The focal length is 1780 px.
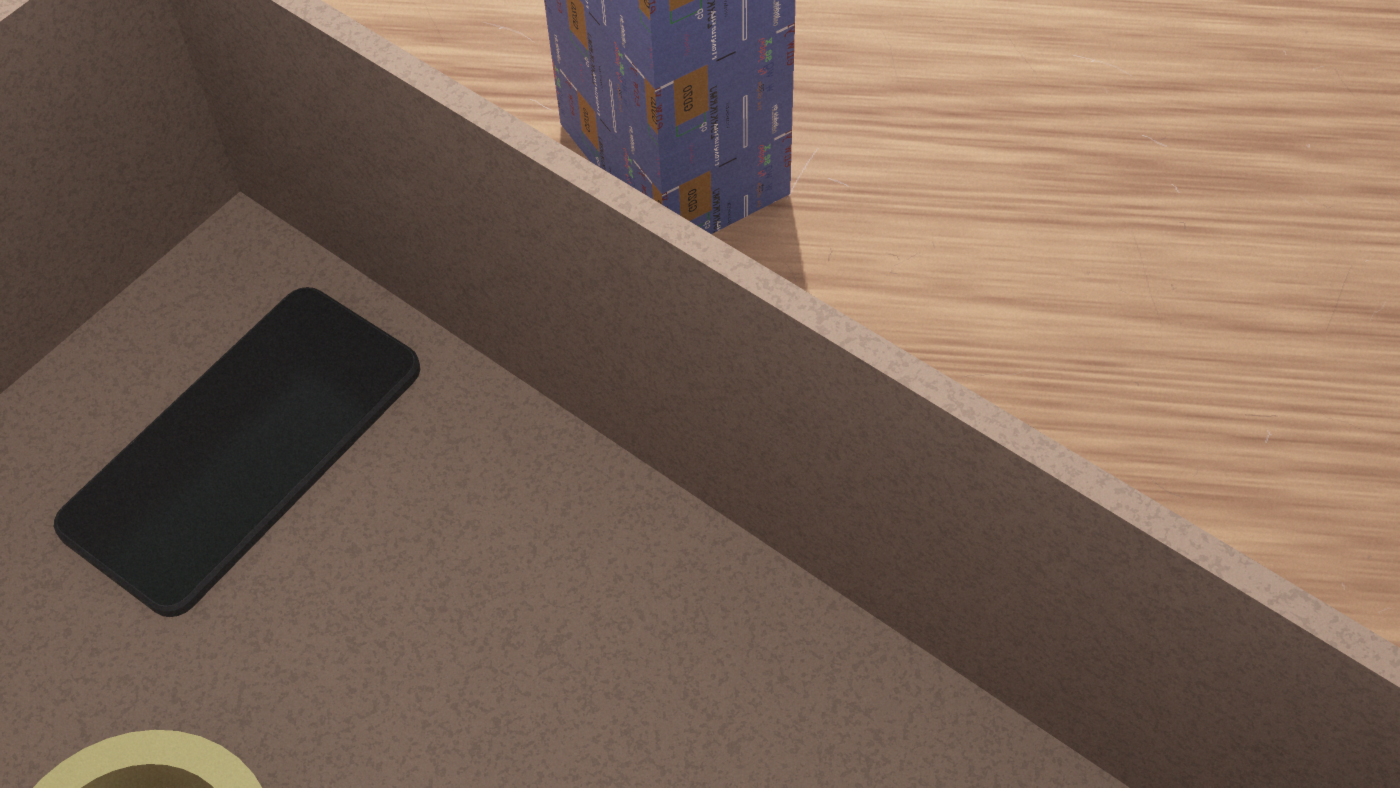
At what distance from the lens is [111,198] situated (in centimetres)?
77.7

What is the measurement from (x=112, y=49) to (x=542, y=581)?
28.2 cm

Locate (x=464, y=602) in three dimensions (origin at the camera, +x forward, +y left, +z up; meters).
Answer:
(0.722, 0.096, -0.085)

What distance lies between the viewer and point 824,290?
31.81 inches

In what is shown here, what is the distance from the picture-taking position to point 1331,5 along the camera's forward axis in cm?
90.0

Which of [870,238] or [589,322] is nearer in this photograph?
[589,322]

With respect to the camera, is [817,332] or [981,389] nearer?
[817,332]

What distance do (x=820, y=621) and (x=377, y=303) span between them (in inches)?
9.99

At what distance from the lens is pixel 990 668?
678 millimetres

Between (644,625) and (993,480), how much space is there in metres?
0.190

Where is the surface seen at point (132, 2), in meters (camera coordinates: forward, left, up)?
(0.726, 0.232, 0.160)

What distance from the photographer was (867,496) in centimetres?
64.5

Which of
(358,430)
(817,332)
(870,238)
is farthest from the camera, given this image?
(870,238)

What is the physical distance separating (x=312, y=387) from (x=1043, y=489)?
34.9cm

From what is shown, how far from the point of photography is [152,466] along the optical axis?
752mm

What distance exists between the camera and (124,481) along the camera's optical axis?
0.748 metres

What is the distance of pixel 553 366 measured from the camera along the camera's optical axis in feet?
2.454

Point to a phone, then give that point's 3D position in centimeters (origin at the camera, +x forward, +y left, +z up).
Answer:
[236,450], at (75.5, 19.7, -2.4)
